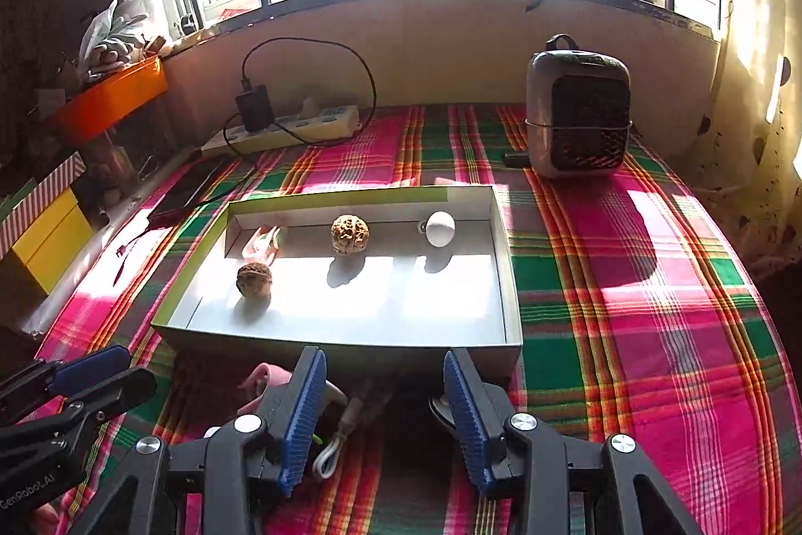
Operator: Reading the image line by line, starting at the top like a page of text, which of the pale walnut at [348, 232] or the white power strip comes later?
Robot: the pale walnut
Operator: Taking the top-left corner as the origin, which would have the minimum y pixel coordinate, the white power strip or the pale walnut?
Robot: the white power strip
Operator: If the camera's near clipping plane were pushed steadily outward, which of the pale walnut or the white power strip would get clipped first?
Robot: the pale walnut
Operator: To make 'the pale walnut is ___ the camera than the white power strip' true, which would you put in the blank, closer to or farther from?
Robot: closer to
